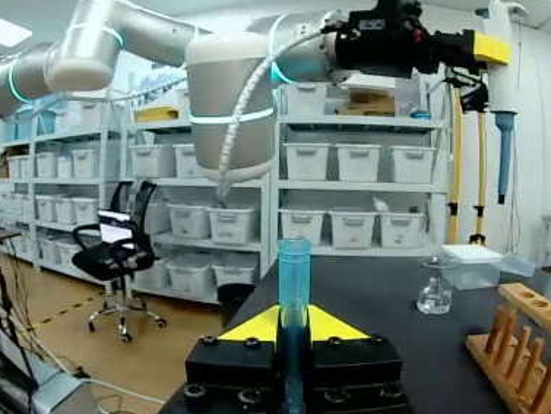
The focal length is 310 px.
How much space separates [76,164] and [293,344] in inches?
111.88

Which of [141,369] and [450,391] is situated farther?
[141,369]

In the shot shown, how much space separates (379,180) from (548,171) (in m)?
1.808

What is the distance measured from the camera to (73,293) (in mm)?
2167

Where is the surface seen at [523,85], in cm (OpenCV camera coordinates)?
(227.9, -111.1, 199.4)

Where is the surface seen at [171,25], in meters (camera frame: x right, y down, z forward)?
(-0.212, -0.356, 0.512)

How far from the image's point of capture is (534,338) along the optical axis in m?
0.281

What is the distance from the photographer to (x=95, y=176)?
227.2cm

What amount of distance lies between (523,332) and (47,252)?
11.455ft

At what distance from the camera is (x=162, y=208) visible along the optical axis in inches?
85.60

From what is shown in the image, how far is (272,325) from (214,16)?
10.177 feet

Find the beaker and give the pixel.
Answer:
(436, 290)

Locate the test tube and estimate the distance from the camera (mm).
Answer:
(293, 287), 105 mm

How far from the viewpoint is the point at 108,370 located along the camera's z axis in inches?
49.86

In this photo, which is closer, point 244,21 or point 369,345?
point 369,345

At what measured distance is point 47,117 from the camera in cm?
254.5

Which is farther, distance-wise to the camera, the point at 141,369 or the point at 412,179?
the point at 412,179

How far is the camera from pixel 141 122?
2194mm

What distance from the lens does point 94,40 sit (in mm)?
404
